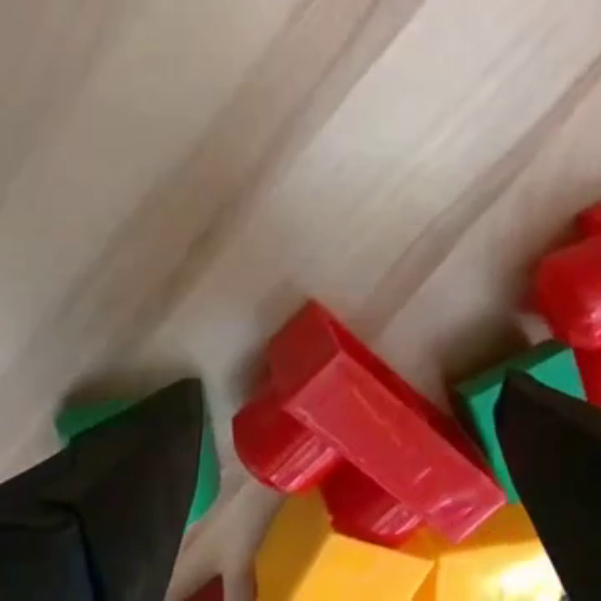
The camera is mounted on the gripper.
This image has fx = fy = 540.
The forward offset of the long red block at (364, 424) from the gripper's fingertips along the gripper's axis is 0.006 m.
